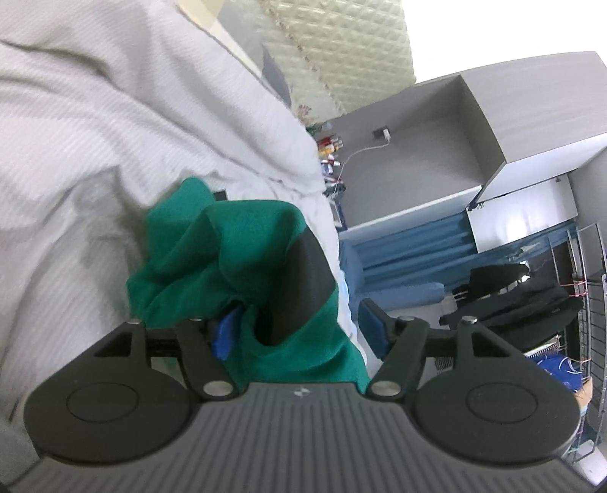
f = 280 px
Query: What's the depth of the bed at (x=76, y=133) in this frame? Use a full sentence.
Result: In camera coordinates, the bed at (x=76, y=133) has a depth of 7.2in.
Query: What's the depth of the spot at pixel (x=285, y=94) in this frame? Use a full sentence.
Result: In camera coordinates, the spot at pixel (x=285, y=94) has a depth of 27.1in.
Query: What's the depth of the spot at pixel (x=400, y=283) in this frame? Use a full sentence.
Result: In camera coordinates, the spot at pixel (x=400, y=283) has a depth of 82.7in.
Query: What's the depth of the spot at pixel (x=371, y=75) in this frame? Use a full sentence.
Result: In camera coordinates, the spot at pixel (x=371, y=75) has a depth of 36.2in.
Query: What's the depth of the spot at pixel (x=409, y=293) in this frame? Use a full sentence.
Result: In camera coordinates, the spot at pixel (x=409, y=293) has a depth of 59.8in.
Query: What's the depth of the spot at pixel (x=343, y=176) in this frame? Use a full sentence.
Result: In camera coordinates, the spot at pixel (x=343, y=176) has a depth of 62.3in.
